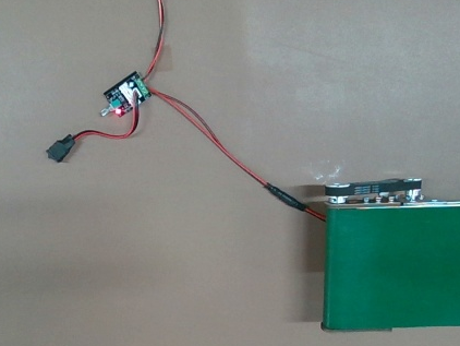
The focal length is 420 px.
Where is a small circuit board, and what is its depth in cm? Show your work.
Location: (119, 97)
Edges: (101, 111), (144, 83)
Size in the image = √((144 − 101)² + (111 − 83)²) = 51 px
True size ≈ 6.4 cm
Depth = focal length × true size ÷ size in the image = 420 × 6.4 ÷ 51 = 52.7 cm
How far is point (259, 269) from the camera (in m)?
0.568
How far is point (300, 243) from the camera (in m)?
0.559
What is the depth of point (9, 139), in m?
0.540
